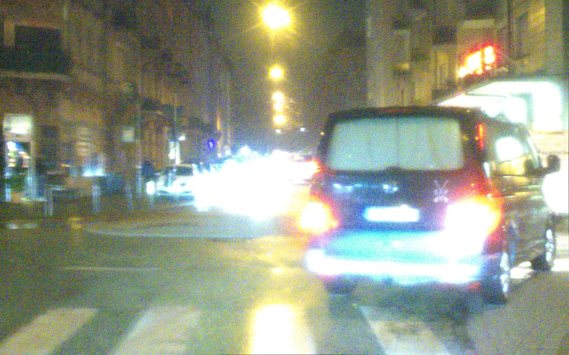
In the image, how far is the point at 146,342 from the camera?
8.21 metres

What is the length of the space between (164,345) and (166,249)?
26.4ft

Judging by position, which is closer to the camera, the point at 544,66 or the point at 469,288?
the point at 469,288

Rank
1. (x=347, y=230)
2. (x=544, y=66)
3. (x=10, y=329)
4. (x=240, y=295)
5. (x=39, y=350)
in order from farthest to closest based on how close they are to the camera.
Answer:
1. (x=544, y=66)
2. (x=240, y=295)
3. (x=347, y=230)
4. (x=10, y=329)
5. (x=39, y=350)

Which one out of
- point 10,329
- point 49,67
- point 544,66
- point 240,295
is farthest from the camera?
point 49,67

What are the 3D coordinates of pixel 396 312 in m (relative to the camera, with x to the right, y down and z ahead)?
(1.07, 1.29, 9.54)

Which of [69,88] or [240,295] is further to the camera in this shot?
[69,88]

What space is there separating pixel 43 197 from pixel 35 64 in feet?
15.9

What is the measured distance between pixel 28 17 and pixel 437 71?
2610cm

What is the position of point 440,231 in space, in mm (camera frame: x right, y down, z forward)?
(1429, 516, 9185)

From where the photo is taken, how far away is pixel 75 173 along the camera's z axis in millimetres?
37476

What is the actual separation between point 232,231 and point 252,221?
2.15 metres

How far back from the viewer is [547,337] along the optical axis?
8.31m

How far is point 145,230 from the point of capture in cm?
1943

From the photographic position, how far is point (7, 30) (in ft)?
116

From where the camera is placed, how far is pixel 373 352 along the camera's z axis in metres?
7.88

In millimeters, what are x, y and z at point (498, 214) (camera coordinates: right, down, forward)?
(1924, 358, 9064)

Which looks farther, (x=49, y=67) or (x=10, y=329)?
(x=49, y=67)

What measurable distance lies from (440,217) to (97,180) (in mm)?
34756

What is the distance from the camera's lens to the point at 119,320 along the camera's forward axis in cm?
936

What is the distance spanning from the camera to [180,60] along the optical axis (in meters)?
66.7

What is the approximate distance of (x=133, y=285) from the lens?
11.4m

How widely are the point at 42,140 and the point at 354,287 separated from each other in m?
28.8
